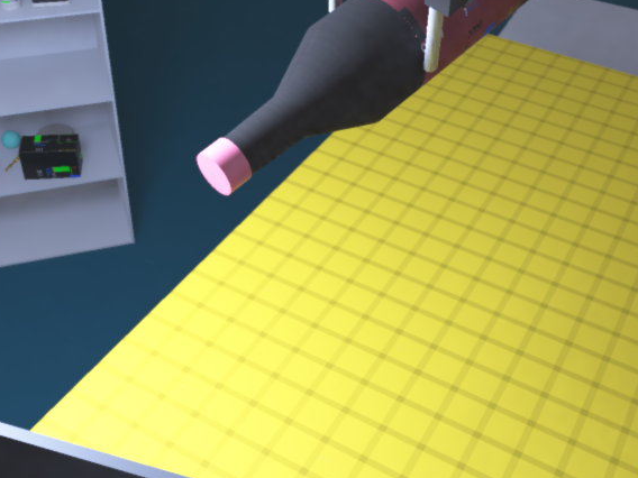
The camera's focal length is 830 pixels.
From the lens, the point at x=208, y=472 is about 72.7 cm away.
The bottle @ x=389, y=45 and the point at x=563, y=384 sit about 44.6 cm from each other.
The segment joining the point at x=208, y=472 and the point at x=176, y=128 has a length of 174.0 cm.
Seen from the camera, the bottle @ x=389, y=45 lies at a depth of 51.7 cm.
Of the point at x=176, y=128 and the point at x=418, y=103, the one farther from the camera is the point at x=176, y=128.
